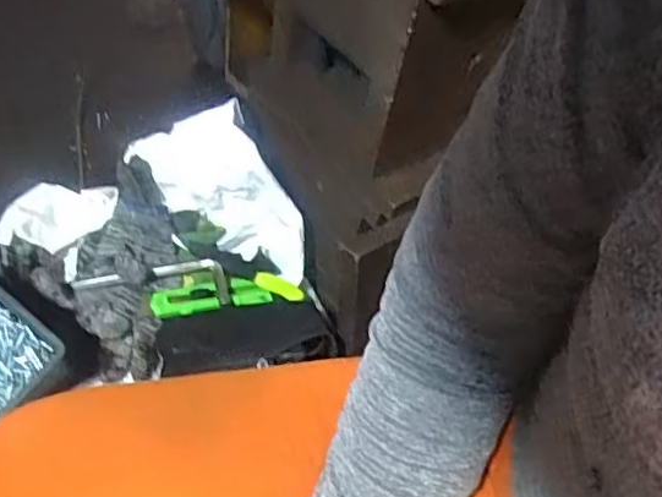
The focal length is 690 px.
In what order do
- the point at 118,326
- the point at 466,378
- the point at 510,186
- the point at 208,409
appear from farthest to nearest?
the point at 118,326
the point at 208,409
the point at 466,378
the point at 510,186

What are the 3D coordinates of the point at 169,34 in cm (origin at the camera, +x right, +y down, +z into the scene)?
(-38.2, -48.1, 164.3)

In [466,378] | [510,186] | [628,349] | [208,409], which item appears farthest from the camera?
[208,409]

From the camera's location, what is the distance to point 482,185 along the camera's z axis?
28.2cm

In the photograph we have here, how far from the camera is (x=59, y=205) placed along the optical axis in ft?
2.35

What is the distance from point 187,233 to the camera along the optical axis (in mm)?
720

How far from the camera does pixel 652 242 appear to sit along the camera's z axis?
19.2 cm

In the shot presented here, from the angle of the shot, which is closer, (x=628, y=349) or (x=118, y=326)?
(x=628, y=349)

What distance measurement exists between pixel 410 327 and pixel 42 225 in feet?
1.64

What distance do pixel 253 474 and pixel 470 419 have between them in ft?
0.45

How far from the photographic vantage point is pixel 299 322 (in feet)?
2.34

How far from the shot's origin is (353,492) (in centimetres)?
36.1

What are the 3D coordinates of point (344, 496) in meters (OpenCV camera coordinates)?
(0.007, 0.136, 0.364)

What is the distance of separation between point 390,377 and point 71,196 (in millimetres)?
495

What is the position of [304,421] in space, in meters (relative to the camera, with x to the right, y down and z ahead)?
(-0.018, 0.110, 0.423)

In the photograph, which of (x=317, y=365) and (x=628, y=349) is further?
(x=317, y=365)

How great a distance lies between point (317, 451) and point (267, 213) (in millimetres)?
345

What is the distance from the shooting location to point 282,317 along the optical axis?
2.337 feet

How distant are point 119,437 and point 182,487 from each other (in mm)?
50

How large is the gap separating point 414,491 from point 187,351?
0.36m

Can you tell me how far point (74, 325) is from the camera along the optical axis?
25.13 inches

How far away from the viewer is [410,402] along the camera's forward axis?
35.6 cm

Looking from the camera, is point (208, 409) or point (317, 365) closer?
point (208, 409)
